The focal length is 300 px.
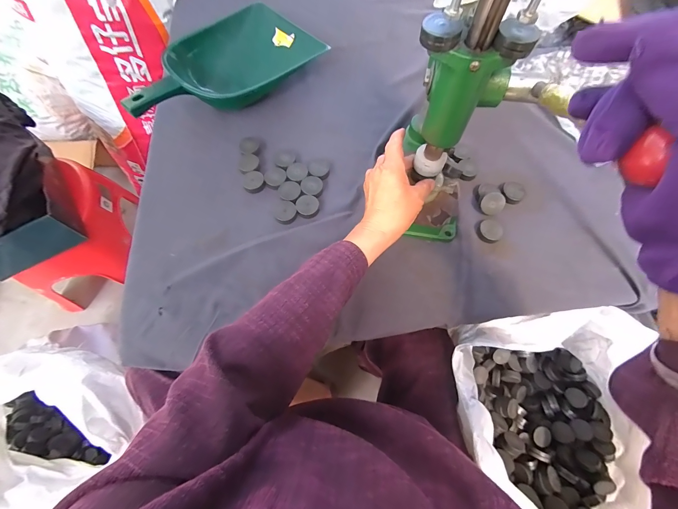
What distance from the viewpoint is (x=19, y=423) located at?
2.013 ft

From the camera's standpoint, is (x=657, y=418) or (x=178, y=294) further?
(x=178, y=294)

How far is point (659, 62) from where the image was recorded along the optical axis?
5.17 inches

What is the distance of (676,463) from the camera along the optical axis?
0.178 metres

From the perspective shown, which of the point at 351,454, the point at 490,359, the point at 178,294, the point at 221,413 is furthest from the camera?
the point at 490,359

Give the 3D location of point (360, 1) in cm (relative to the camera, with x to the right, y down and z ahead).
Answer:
(4.7, -55.6, 65.9)

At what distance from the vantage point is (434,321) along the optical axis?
38.9cm

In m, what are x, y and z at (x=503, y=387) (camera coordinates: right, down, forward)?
(0.316, 0.255, 0.576)

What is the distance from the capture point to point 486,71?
260 millimetres

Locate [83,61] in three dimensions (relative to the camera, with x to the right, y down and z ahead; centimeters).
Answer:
(-54.2, -40.8, 63.5)

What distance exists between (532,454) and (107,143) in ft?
4.016

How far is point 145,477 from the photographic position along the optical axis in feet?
0.617

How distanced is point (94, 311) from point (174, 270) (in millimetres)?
739

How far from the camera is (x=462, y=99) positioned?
285 mm

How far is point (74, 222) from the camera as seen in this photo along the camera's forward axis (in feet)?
2.674

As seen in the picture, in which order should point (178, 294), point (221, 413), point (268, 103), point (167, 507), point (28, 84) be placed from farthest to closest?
point (28, 84) > point (268, 103) > point (178, 294) > point (221, 413) > point (167, 507)

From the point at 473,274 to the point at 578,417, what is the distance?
36.6 centimetres

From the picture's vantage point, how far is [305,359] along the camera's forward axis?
30.3 centimetres

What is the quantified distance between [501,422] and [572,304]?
0.265 meters

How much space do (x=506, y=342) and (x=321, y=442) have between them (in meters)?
0.290

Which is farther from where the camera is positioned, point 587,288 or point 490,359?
point 490,359

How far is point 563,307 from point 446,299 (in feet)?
0.514

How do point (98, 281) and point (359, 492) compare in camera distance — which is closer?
point (359, 492)
